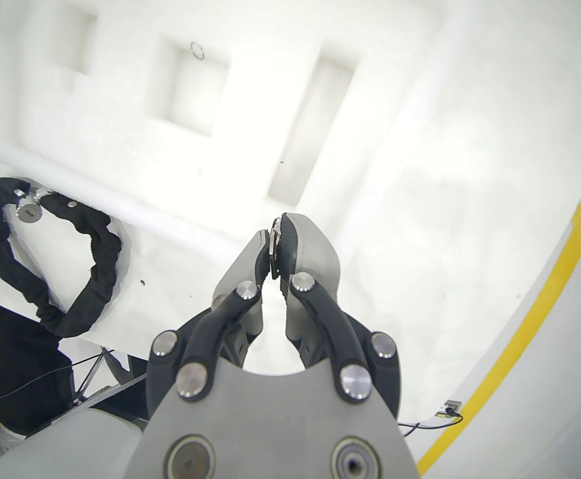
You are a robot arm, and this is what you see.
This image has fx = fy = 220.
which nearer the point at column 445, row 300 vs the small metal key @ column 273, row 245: the small metal key @ column 273, row 245
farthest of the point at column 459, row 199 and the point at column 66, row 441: the point at column 66, row 441
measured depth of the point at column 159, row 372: 63 mm
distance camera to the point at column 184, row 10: 120 mm
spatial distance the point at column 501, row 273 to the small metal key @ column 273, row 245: 213 mm
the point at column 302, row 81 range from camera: 124 mm
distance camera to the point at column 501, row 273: 178 mm
